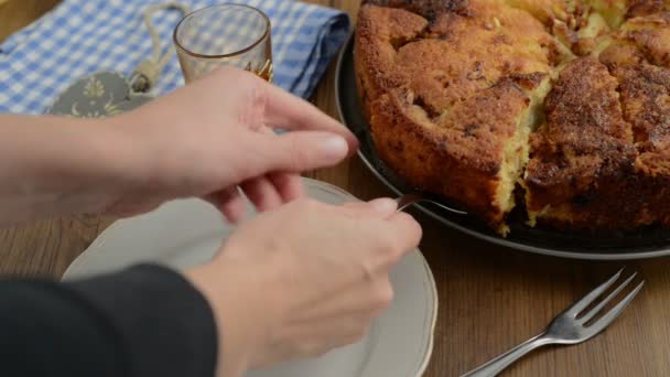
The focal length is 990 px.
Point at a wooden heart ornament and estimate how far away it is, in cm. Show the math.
Location: (98, 97)
Edges: (46, 111), (151, 96)
Size in pixels = sqrt((151 - 46)^2 + (111 - 96)^2) = 106 px
Real size: about 6.8 cm
Depth = focal length * real size / size in pixels = 990 * 6.8 / 106 = 63.5 cm
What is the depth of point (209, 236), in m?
0.522
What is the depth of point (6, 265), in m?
0.550
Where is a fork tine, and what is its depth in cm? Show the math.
Location: (606, 300)
Edges: (580, 322), (636, 272)
Size in pixels = sqrt((636 - 580)^2 + (322 - 272)^2) = 75 px
Real size: about 3.8 cm
Depth = focal length * real size / size in pixels = 990 * 3.8 / 75 = 50.2 cm
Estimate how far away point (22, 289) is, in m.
0.344
